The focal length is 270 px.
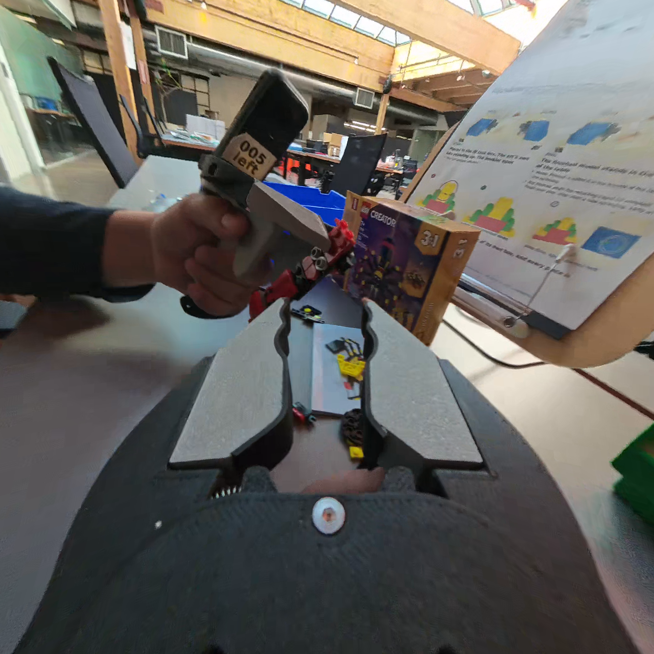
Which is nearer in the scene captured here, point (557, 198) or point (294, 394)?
point (294, 394)

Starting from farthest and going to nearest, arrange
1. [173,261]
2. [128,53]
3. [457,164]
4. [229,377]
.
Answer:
[128,53], [457,164], [173,261], [229,377]

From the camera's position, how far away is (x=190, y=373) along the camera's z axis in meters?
0.086

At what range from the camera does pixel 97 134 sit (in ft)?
2.716

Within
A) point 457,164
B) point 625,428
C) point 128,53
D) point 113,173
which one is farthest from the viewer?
point 128,53

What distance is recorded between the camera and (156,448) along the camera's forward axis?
0.065 meters

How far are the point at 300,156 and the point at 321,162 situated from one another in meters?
0.408

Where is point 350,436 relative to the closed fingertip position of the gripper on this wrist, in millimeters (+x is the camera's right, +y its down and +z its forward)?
(19, 98, 58)

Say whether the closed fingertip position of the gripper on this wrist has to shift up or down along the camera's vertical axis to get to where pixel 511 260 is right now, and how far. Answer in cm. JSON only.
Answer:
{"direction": "up", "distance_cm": 6.0}

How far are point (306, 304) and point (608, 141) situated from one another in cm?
35.9

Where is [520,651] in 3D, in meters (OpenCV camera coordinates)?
(0.026, 0.043, 0.036)

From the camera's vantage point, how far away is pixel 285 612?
0.129 ft

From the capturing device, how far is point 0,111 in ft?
10.682

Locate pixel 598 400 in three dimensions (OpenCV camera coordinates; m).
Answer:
(0.301, 0.081, 0.305)

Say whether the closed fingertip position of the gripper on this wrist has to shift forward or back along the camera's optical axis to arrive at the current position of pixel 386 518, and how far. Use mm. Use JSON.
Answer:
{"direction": "back", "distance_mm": 103}

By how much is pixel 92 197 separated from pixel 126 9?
14.711ft

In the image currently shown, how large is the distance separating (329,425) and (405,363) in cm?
15.0

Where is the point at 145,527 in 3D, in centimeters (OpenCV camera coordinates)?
(-3.4, 3.7, 5.1)

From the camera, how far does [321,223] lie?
15.4cm

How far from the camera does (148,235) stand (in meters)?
0.237

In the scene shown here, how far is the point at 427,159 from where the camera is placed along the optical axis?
424 mm

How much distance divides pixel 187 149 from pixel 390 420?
11.585 feet

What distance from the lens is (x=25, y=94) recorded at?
376.4 centimetres

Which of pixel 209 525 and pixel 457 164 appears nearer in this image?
pixel 209 525

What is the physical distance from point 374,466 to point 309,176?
5515mm

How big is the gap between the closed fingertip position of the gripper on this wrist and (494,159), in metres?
0.349

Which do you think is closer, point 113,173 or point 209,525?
point 209,525
